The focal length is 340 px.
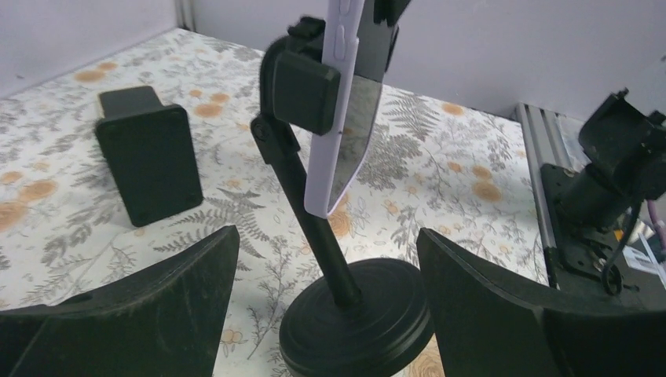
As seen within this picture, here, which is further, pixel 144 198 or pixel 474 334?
pixel 144 198

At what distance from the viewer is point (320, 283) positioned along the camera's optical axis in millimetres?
256

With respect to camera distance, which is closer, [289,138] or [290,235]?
[289,138]

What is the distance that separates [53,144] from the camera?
394mm

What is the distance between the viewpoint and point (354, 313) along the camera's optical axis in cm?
21.6

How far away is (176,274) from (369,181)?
0.35m

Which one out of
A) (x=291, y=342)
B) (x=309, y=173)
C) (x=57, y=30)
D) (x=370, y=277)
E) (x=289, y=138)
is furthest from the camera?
(x=57, y=30)

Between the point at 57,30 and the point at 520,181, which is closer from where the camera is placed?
the point at 520,181

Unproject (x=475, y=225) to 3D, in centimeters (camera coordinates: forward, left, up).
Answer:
(39.5, -16.5, -3.9)

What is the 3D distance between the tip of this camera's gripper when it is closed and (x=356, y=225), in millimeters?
221

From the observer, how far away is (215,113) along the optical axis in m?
0.49

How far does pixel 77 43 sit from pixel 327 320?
2.030 feet

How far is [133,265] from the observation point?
29.6 centimetres

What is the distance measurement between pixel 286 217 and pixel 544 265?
11.26 inches

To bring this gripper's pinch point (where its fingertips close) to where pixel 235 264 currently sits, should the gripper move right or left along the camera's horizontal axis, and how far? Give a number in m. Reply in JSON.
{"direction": "left", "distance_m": 0.041}

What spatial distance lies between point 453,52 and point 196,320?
676 millimetres

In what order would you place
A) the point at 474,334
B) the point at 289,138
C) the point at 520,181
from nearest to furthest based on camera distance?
1. the point at 474,334
2. the point at 289,138
3. the point at 520,181

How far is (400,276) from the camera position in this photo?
23.5cm

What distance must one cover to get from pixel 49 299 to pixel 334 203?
25.8cm

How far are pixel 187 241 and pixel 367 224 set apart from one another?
7.28 inches

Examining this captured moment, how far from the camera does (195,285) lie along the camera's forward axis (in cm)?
10.3

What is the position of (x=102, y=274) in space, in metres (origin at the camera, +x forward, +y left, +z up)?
(0.286, 0.199, -0.070)

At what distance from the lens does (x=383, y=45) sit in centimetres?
15.3

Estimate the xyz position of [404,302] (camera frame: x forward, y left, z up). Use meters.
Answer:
(0.212, -0.044, -0.069)

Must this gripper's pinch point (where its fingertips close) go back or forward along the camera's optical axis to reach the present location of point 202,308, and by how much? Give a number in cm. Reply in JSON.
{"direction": "back", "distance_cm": 4.2}

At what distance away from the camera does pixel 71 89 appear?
48.2 centimetres

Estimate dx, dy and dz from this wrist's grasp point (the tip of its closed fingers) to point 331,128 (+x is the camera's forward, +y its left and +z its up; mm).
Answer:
(-19, -1, 43)
